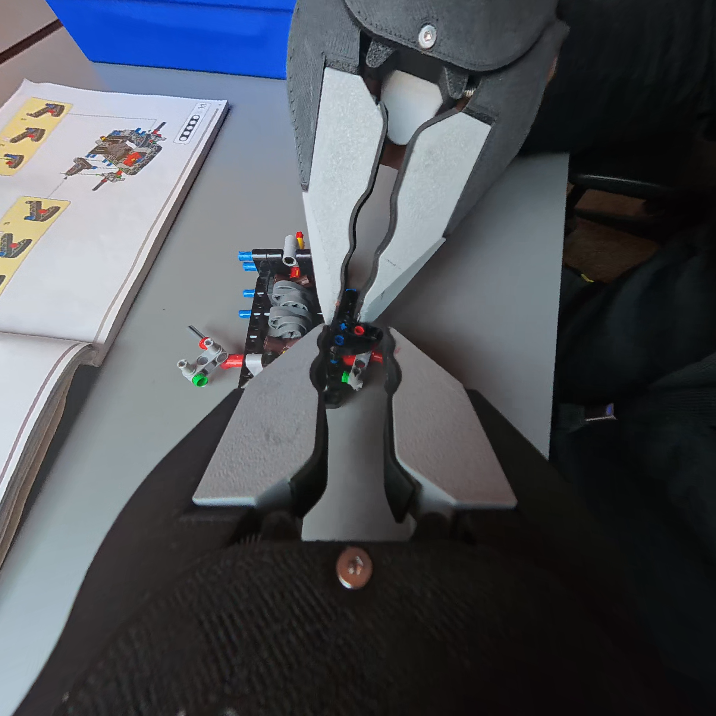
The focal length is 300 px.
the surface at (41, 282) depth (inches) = 7.7
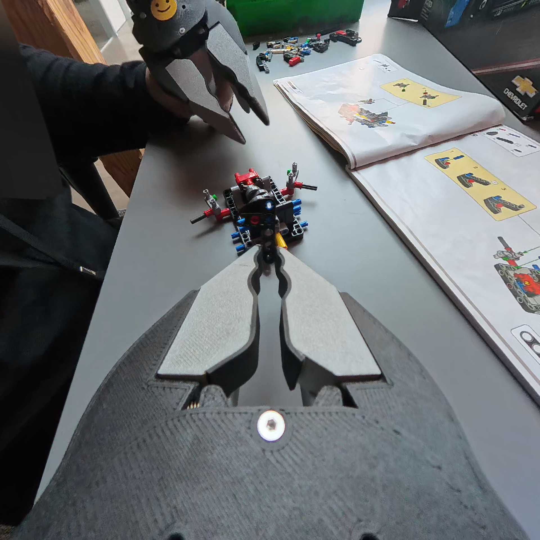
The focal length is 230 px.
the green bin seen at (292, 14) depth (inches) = 19.0
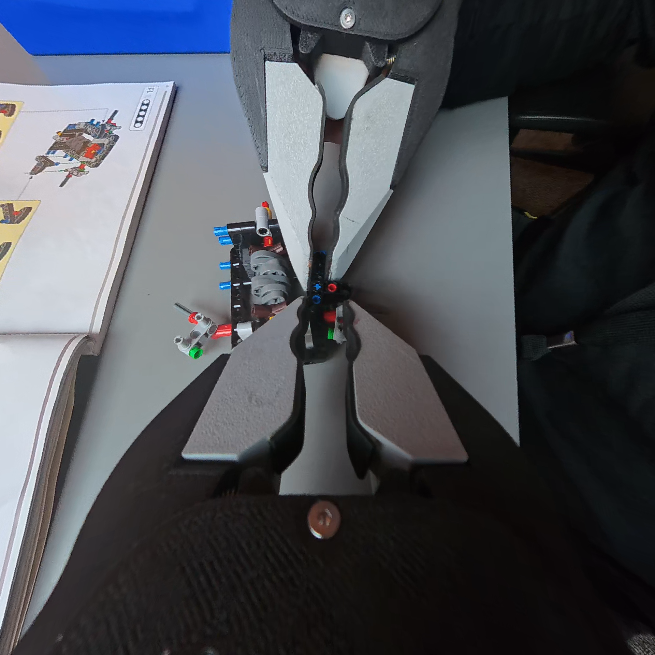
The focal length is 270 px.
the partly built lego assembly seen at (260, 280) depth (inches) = 6.1
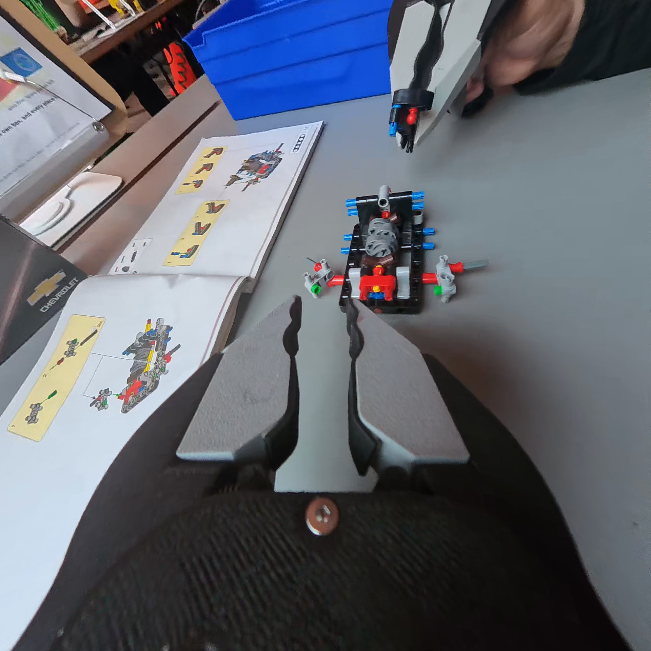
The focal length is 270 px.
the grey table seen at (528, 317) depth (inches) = 6.6
